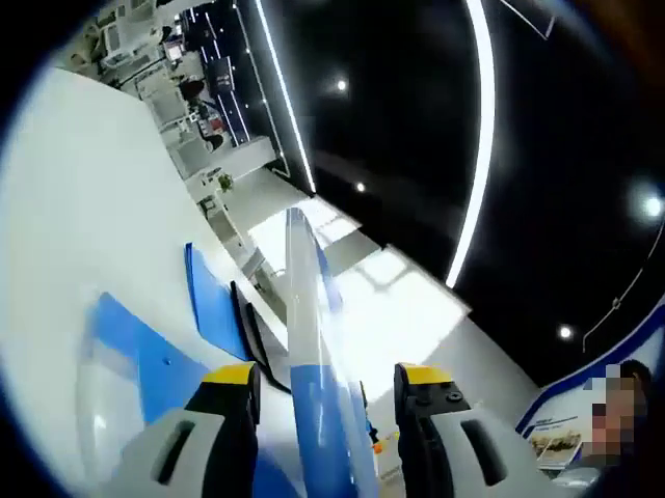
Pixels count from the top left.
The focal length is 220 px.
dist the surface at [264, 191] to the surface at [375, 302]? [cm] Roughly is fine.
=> 445 cm
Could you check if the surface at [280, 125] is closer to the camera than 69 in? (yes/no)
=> no
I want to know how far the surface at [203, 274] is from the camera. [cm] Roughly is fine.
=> 42 cm
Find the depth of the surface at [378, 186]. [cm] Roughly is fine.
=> 310 cm
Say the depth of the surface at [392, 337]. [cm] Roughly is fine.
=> 250 cm
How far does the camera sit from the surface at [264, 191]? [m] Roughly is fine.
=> 5.65 m
